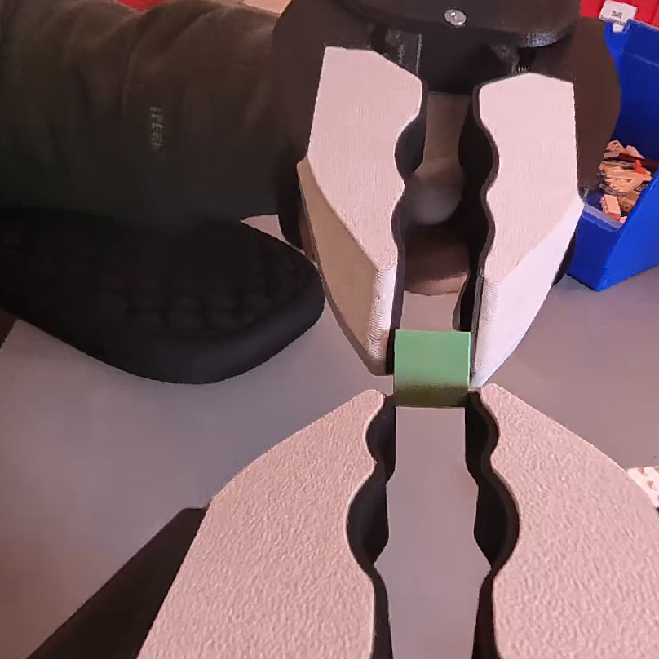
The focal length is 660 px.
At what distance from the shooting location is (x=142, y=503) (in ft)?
0.84

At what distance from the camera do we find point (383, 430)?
0.376 ft

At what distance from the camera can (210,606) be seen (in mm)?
78

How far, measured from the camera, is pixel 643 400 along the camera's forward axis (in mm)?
331

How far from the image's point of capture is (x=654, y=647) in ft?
0.21

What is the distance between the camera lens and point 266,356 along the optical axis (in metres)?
0.33
